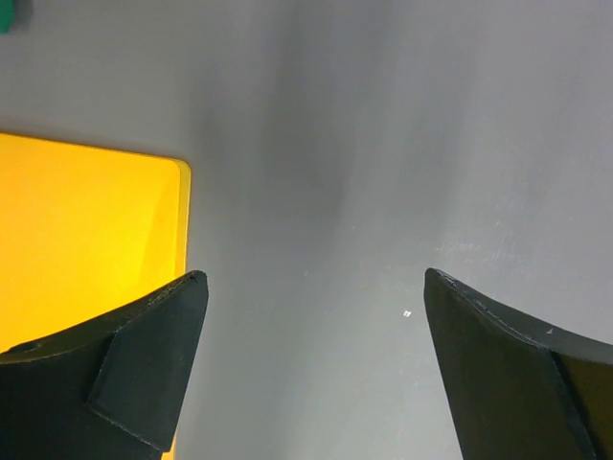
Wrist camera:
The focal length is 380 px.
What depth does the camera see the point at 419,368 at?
about 24.4 cm
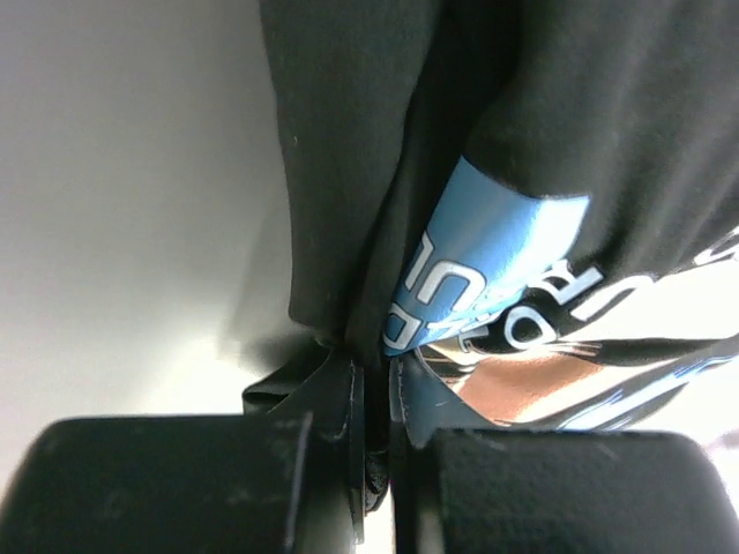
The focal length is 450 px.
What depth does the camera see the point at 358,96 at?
about 8.3 cm
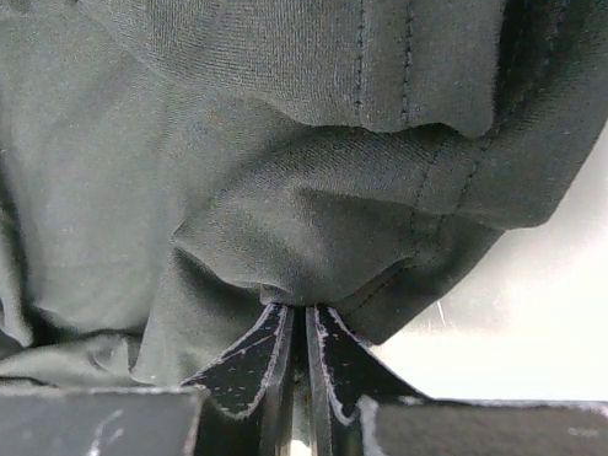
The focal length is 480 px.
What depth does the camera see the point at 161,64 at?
about 9.3 cm
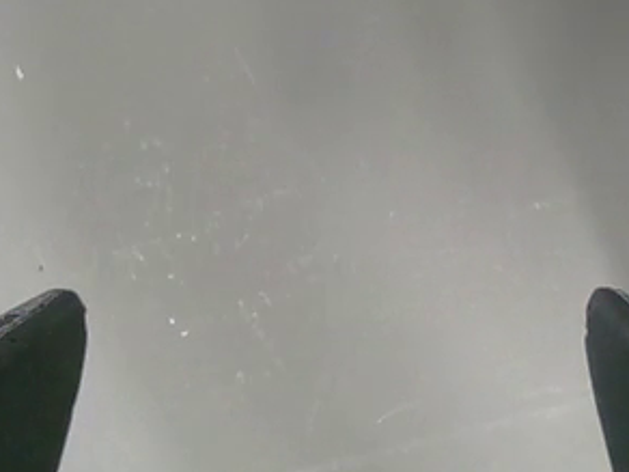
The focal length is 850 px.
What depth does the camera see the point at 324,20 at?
about 20.9 cm
